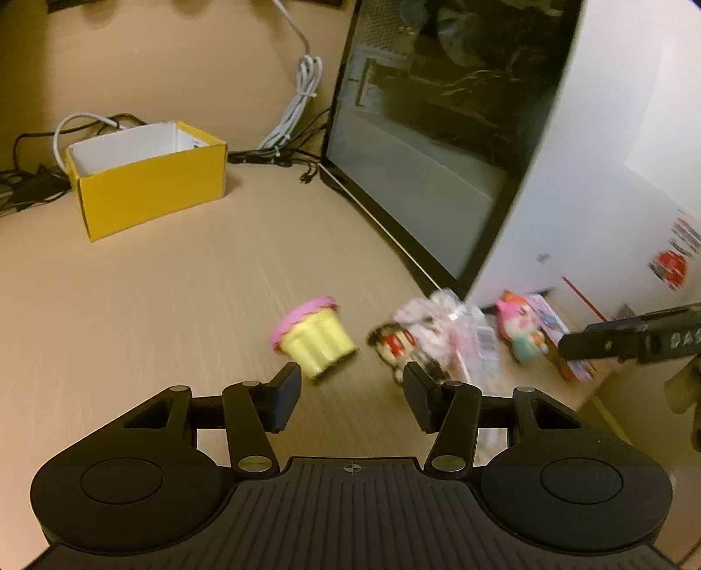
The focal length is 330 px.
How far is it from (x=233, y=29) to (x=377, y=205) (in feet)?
1.18

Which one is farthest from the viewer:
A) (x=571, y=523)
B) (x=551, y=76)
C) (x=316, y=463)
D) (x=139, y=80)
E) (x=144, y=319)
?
(x=139, y=80)

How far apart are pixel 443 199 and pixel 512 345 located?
0.511 ft

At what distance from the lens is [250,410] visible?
0.264ft

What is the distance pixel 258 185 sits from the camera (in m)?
0.46

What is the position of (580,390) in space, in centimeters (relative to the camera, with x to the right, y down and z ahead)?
(24.3, 10.6, 26.2)

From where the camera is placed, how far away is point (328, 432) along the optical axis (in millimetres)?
195

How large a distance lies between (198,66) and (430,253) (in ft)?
1.43

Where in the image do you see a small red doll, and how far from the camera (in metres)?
(394, 344), 0.242 metres

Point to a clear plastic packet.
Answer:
(447, 333)

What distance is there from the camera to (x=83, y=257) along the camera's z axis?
26.7 cm

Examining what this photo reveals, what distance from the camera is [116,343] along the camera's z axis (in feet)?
0.69

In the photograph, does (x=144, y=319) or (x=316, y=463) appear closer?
(x=316, y=463)

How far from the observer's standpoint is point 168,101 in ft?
1.25

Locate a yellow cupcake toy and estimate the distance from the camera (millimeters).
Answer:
(313, 336), 212 millimeters

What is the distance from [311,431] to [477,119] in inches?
10.80

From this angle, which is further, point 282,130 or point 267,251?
point 282,130

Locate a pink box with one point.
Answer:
(557, 333)

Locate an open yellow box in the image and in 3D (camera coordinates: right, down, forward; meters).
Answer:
(149, 184), at (-0.226, -0.118, 0.304)

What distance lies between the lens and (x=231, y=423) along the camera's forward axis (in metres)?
0.07

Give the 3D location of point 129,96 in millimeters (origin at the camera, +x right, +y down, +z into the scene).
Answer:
(-334, -293, 343)

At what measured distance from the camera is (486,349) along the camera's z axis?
0.24 meters
